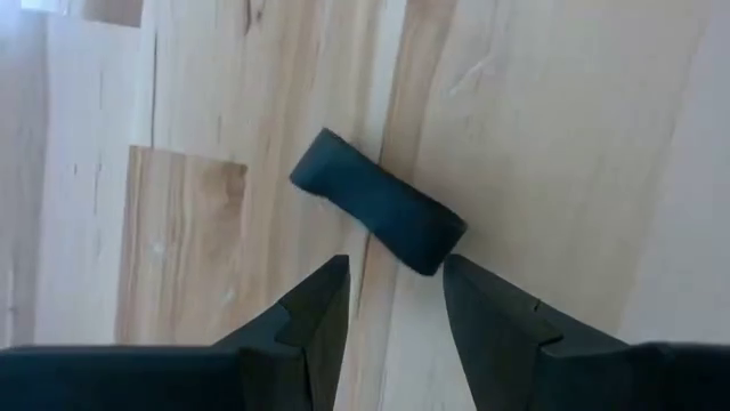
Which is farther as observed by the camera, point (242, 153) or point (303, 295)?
point (242, 153)

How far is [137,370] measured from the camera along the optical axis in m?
0.04

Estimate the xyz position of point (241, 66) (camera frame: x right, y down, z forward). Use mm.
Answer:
(-42, -48, 123)

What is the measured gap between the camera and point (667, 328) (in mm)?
122

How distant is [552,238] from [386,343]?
2.64 inches

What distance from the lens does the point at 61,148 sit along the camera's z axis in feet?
0.43

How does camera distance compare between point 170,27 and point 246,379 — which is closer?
point 246,379

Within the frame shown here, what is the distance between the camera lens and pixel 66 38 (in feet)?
0.42

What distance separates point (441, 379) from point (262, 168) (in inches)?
3.82

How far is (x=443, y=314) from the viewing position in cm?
12.7

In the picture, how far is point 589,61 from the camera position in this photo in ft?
0.37

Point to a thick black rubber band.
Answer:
[376, 215]

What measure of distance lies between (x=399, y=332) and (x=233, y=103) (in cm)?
9.8

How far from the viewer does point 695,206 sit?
11.6 cm

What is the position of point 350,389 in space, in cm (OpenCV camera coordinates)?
(-0.6, 6.6, 13.4)

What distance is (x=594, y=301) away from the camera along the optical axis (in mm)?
123

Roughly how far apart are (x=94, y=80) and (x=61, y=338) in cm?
9.9

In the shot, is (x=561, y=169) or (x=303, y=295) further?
(x=561, y=169)
